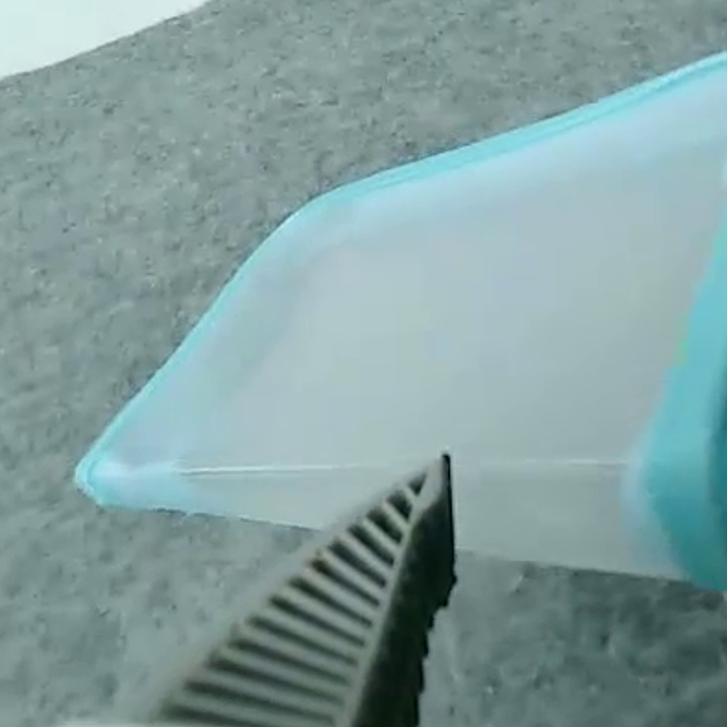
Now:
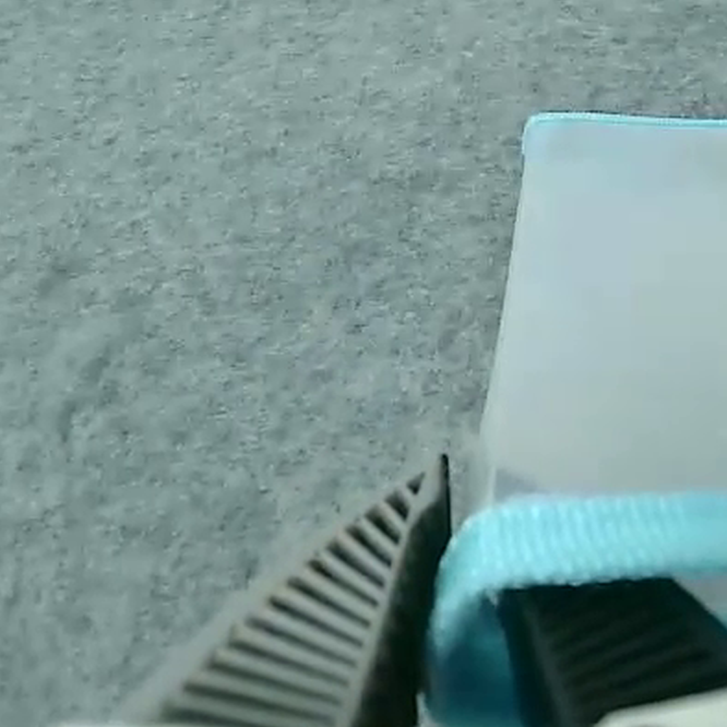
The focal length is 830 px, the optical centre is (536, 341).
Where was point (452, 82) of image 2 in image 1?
[189, 180]
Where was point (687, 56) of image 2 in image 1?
[393, 102]
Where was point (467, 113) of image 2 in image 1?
[209, 207]
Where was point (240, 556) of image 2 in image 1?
[96, 679]
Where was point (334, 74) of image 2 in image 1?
[75, 201]
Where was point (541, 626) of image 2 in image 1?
on the gripper
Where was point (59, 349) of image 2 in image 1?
out of view
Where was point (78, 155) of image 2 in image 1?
out of view
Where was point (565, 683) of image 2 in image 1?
on the gripper
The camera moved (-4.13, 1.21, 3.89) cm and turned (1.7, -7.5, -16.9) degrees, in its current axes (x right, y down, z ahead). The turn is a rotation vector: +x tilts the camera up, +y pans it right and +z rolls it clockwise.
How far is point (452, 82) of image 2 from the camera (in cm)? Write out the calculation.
Same point in image 1: (189, 180)
Lens distortion: small
Without the rotation = (189, 180) rotated by (-1.7, 7.5, 16.9) degrees = (365, 137)
Parallax in x = 365 - 452 = -87 px
Pixels from centre = 365 - 536 = -171 px
Depth = (focal length * move right - pixels from centre * move ahead) / parallax = (830 * (-4.13) - (-171) * 3.89) / (-87) = (-3427.9 - (-665.19)) / (-87) = -2762.71 / (-87) = 31.8 cm
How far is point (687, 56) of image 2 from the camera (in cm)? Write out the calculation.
Same point in image 1: (393, 102)
Lens distortion: small
Without the rotation = (393, 102) rotated by (-1.7, 7.5, 16.9) degrees = (573, 115)
Parallax in x = 573 - 687 = -114 px
Pixels from centre = 573 - 536 = 37 px
Depth = (focal length * move right - pixels from centre * move ahead) / parallax = (830 * (-4.13) - 37 * 3.89) / (-114) = (-3427.9 - 143.93) / (-114) = -3571.83 / (-114) = 31.3 cm
